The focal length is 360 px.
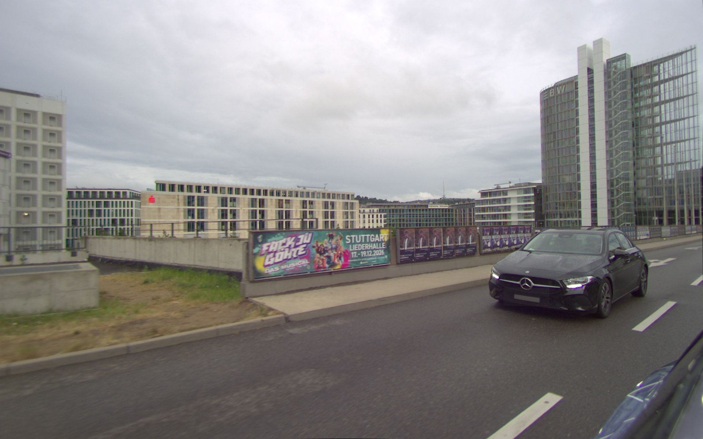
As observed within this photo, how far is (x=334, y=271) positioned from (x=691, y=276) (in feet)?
32.6

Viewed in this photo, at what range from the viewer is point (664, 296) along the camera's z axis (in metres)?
7.34

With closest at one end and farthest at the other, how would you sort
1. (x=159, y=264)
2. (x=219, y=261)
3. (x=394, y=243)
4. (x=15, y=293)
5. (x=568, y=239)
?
(x=15, y=293), (x=568, y=239), (x=394, y=243), (x=219, y=261), (x=159, y=264)

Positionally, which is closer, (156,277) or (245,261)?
(245,261)

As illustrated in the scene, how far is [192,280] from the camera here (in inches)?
353

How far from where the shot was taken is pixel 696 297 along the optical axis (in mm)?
7182

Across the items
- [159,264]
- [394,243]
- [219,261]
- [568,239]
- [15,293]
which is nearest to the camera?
[15,293]

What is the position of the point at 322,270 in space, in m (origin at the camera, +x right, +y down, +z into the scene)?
(-0.51, 1.11, 7.68)

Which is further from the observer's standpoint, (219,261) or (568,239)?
(219,261)

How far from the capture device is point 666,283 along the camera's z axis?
886cm

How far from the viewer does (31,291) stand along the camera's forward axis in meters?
6.11

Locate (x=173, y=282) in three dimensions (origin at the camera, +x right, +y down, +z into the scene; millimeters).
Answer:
(-4259, 1590, 8939)

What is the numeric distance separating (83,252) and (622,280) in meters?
18.6

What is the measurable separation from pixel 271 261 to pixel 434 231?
16.3 ft

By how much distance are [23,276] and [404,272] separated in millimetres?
7564

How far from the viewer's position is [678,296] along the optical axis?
7.22 metres

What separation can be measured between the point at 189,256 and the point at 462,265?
818cm

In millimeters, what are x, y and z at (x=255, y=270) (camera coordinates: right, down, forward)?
(-1653, 958, 6599)

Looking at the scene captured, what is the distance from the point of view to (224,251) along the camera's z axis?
9.83m

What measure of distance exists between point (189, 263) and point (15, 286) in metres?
4.84

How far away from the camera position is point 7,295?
5.92 meters

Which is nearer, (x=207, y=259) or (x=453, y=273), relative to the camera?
(x=453, y=273)

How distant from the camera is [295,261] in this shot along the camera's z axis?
7206mm
